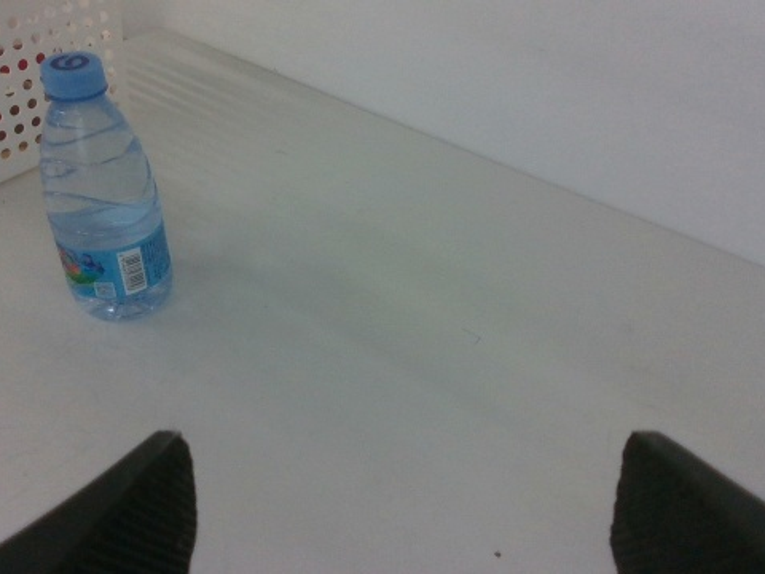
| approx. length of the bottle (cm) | 17 |
